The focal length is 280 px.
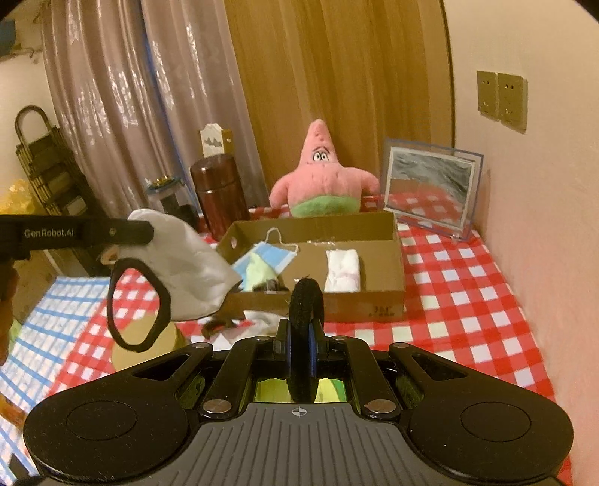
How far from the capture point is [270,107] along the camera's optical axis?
605 millimetres

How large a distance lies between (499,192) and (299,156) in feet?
1.558

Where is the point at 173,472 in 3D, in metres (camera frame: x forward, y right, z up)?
(0.035, -0.022, -0.037)

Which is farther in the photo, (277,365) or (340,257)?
(340,257)

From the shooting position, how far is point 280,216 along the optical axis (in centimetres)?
71.1

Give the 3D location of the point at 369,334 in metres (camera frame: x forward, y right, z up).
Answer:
(0.385, 0.101, -0.110)

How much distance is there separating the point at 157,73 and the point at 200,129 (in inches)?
18.63

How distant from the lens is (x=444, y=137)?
23.04 inches

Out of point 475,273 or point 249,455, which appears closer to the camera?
point 249,455

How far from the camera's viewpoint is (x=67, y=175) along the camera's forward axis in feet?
5.359

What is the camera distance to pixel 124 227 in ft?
0.491

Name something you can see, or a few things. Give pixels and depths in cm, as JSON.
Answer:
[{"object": "dark red flask", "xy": [219, 194], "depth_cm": 60.3}, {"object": "wooden panel", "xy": [337, 75], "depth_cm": 53.7}, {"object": "red-and-white checked cloth", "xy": [468, 299], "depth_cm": 38.8}, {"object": "pink star-shaped plush toy", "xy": [322, 176], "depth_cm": 55.7}]

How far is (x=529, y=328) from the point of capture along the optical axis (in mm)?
309

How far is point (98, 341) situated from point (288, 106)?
67.6cm

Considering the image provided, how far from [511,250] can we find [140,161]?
6.598 feet

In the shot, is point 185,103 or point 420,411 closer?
point 420,411

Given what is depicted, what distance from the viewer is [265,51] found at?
1.691ft

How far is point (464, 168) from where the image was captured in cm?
44.8
